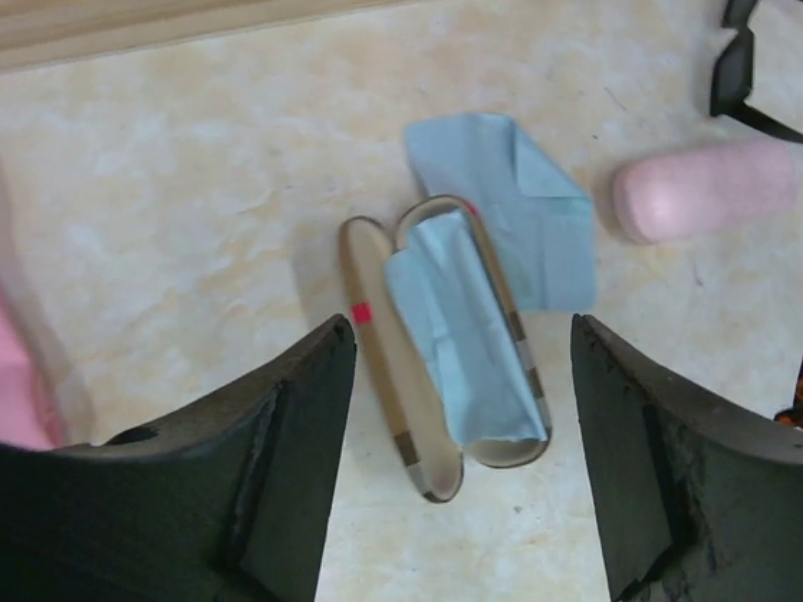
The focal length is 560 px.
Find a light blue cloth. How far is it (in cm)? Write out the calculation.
Location: (476, 157)
Endpoints: (447, 118), (594, 302)
Apparent size = √((594 - 447)² + (302 - 118)²) = 236 px
Actual size ≈ 16.0 cm
Depth = focal length · actual size / apparent size = 560 · 16.0 / 236 = 38.0 cm
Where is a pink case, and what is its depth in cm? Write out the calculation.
Location: (677, 196)
Endpoints: (696, 149), (715, 230)
Apparent size = √((715 - 696)² + (230 - 149)²) = 83 px
Actual size ≈ 5.9 cm
Depth = focal length · actual size / apparent size = 560 · 5.9 / 83 = 39.8 cm
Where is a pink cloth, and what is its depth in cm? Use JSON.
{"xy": [26, 421], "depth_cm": 25.0}
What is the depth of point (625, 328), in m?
0.390
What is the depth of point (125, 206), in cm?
30.8
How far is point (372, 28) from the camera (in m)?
0.376
